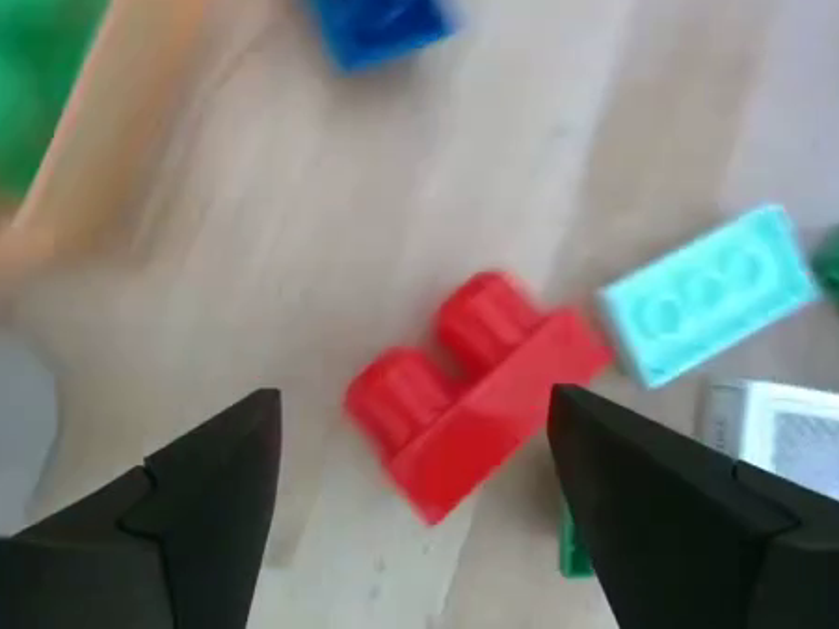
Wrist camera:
(1) How far forward is the teal brick near <705, 294>, measured from the fingertips along where the gripper points?
a. 7.0 cm
b. 15.1 cm
Solution: a
(2) How far forward is the red brick near <473, 391>, measured from the fingertips along where the gripper points?
a. 1.5 cm
b. 0.7 cm
c. 3.0 cm
Solution: c
(3) gripper to the red brick near <473, 391>: go left or go right?
a. left
b. right
Solution: b
(4) does the gripper's pointing line pass within 4 cm of the teal brick near <705, 294>
a. No
b. Yes
Solution: a
